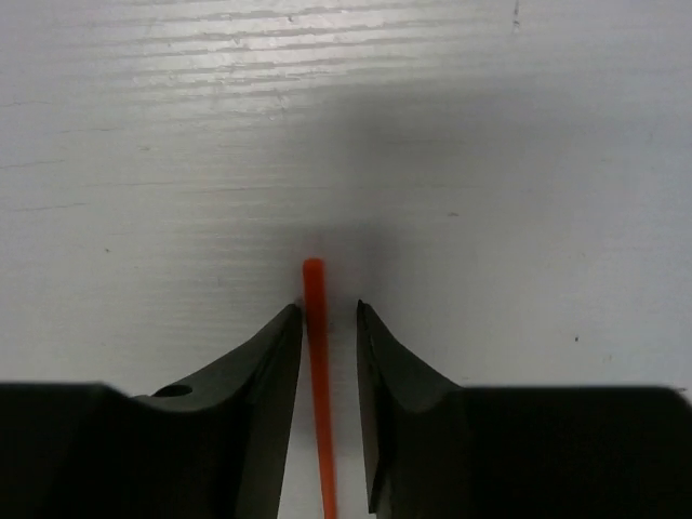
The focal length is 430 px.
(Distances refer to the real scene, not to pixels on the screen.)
Input: Point (253, 431) to point (446, 431), how far? Roughly is fine.
Output: 48 millimetres
Input: Please compute the straight-line distance between point (458, 17) and point (307, 274). Roughly is fine.
Output: 89 millimetres
Input: Point (253, 431) vs point (307, 274), which is nearer the lens?
Output: Point (253, 431)
Input: Which is closer to the camera if you compare point (446, 431) and point (588, 191)?
Output: Point (446, 431)
Input: how far past point (541, 478) is point (448, 256), depth-wise
Roughly is fine.
Output: 113 millimetres
Input: Checking: how far is point (458, 17) from my camera right now? Roughly is fine.
Output: 118 millimetres
Input: What is the direct line distance between point (448, 256) and point (541, 478)? Roughly is fine.
Output: 117 millimetres
